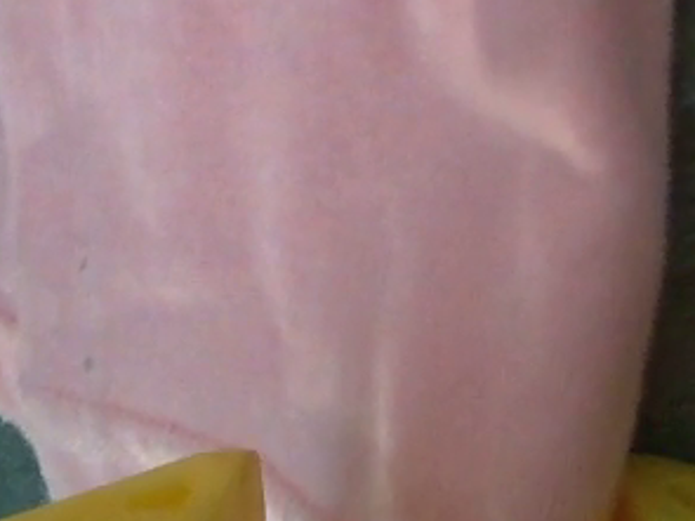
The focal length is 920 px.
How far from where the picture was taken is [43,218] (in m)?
0.149

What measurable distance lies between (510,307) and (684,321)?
0.016 meters

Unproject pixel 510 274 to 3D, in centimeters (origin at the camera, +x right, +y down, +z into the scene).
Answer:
(1.5, 0.1, 8.5)

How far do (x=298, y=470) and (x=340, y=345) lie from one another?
2.0 cm

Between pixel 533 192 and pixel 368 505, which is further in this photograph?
pixel 368 505

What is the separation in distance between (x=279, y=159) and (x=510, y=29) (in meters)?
0.037

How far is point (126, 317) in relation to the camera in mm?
141

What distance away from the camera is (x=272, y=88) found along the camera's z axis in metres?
0.104

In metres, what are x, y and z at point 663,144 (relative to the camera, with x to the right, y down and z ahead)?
(0.026, -0.009, 0.073)

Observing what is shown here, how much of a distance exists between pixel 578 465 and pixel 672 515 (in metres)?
0.010

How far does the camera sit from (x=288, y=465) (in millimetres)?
119

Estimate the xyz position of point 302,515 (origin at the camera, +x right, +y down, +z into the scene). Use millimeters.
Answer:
(-5, 31, 118)

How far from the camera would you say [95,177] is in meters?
0.137

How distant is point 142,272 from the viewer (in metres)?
0.134

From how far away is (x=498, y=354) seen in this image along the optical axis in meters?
0.088

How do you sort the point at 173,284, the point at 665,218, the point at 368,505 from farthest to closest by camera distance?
the point at 173,284 > the point at 368,505 > the point at 665,218

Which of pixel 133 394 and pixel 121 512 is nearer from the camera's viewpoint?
pixel 121 512

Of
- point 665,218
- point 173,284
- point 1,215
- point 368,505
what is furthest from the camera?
point 1,215

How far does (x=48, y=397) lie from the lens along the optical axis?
15.9 centimetres

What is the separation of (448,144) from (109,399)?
0.084m

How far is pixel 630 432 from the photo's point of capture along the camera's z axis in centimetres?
8.1

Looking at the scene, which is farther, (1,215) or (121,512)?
(1,215)
